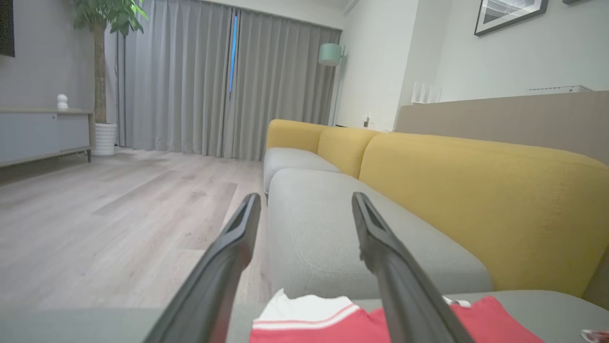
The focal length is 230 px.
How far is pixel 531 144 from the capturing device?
85.2 centimetres

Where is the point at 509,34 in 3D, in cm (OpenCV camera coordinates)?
(113.7, -81.7, 122.0)

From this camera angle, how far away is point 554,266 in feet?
1.860

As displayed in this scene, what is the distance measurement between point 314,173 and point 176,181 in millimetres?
1365

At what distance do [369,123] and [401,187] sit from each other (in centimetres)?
124.5

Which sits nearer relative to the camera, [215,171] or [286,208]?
[286,208]

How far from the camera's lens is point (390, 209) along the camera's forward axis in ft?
2.968

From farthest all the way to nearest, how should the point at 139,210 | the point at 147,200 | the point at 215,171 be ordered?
the point at 215,171 → the point at 147,200 → the point at 139,210

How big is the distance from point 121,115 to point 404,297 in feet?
13.187

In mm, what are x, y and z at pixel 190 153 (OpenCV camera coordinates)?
(-1644, -407, 3357)

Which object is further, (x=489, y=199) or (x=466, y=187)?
(x=466, y=187)

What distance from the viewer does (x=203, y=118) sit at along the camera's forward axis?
129.42 inches

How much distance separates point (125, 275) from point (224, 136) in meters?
2.777

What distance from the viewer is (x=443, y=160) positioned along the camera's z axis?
0.898 meters

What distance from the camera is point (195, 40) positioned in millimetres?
3044

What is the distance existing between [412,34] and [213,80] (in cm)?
257.4

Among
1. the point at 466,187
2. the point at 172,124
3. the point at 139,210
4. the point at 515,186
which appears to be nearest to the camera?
the point at 515,186

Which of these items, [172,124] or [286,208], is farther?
[172,124]

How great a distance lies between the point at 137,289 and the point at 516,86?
194.7 centimetres

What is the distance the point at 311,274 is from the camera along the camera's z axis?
0.517 meters

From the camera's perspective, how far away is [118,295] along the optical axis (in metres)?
0.758

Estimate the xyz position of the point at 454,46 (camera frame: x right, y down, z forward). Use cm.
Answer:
(106.5, -96.1, 160.9)

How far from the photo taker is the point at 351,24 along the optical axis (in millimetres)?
2984
